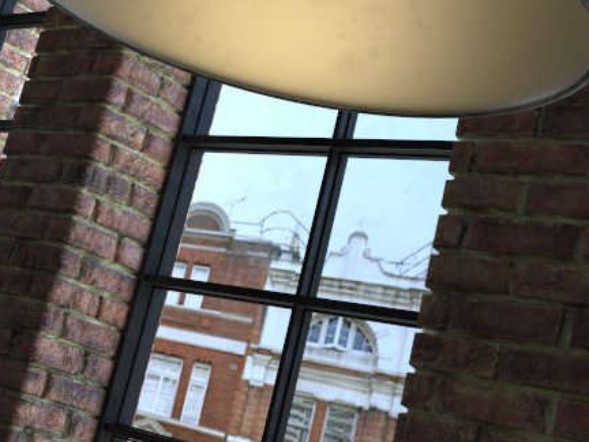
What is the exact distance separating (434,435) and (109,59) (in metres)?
1.20

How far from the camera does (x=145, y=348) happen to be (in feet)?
9.09

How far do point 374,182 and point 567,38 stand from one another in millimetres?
1450

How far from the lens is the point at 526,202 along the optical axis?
6.51ft

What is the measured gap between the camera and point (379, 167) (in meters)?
2.54

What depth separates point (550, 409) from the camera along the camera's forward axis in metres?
1.87

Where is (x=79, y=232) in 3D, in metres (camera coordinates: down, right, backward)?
(0.03, -0.47, -2.64)

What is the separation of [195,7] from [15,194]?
158cm

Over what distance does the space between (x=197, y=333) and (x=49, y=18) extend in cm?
86

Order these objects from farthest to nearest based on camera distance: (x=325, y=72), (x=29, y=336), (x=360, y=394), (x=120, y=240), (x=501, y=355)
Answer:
(x=120, y=240) → (x=29, y=336) → (x=360, y=394) → (x=501, y=355) → (x=325, y=72)

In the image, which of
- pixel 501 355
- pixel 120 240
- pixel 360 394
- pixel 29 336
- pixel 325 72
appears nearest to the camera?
pixel 325 72

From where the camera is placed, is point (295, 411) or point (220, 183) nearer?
point (295, 411)

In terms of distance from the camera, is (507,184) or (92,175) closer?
(507,184)

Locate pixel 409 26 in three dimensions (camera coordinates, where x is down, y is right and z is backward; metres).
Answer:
(-0.20, 0.12, -1.26)

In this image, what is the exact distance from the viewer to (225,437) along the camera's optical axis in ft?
8.40

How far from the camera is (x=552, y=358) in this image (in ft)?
6.18

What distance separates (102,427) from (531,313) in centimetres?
116

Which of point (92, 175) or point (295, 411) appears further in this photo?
point (92, 175)

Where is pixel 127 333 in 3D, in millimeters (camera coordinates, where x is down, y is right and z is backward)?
(255, -379, -2753)

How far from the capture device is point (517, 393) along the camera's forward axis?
6.23 feet

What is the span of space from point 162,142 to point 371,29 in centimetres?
159

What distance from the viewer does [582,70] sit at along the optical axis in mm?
1043

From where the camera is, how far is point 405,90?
1.25m
